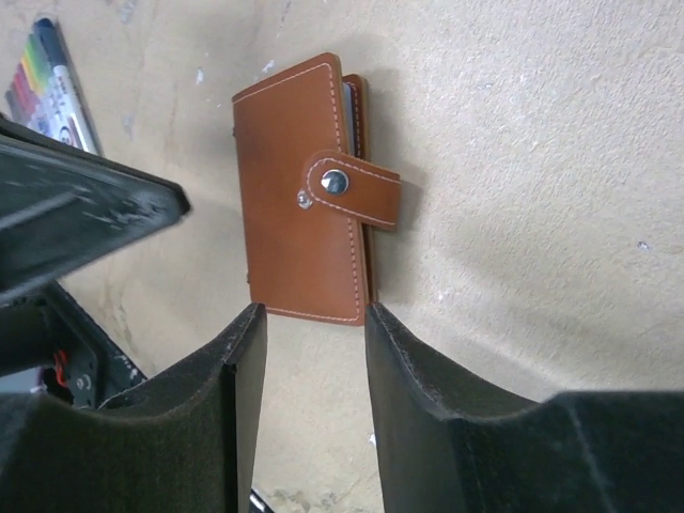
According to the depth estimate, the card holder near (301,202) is 0.191 m from the camera.
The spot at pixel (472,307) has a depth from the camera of 0.178 m.
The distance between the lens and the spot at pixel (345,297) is 0.187 m.
